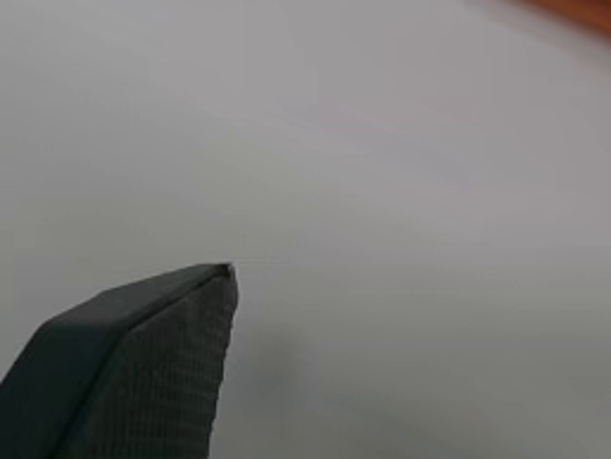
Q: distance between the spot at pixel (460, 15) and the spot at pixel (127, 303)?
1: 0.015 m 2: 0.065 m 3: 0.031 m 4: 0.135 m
4
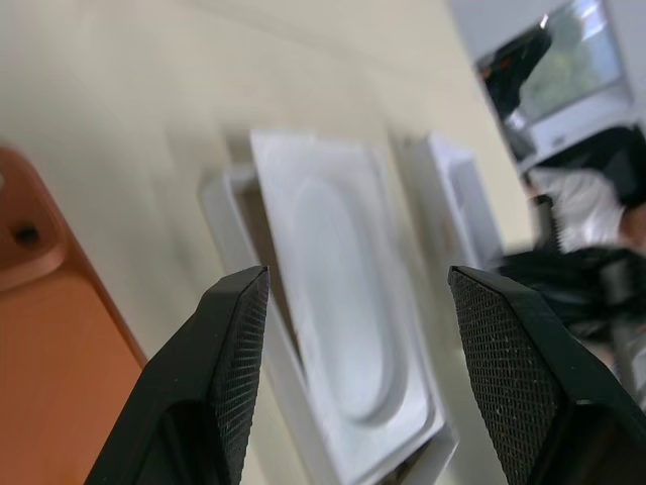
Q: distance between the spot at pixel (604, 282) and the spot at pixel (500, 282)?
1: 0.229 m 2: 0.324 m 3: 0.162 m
3
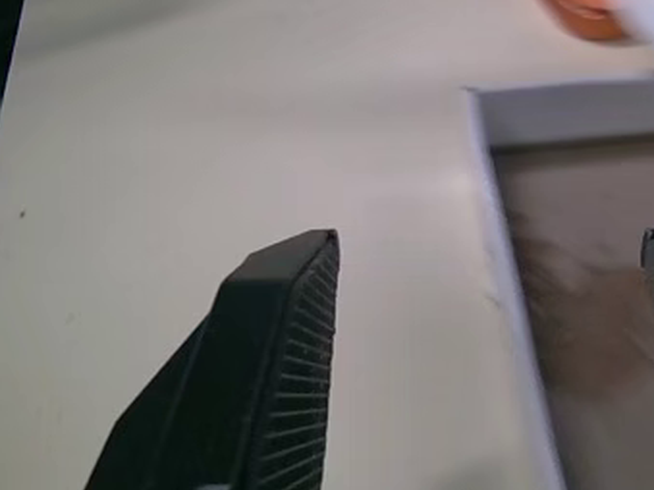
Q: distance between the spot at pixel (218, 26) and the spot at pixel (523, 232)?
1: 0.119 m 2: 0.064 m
1
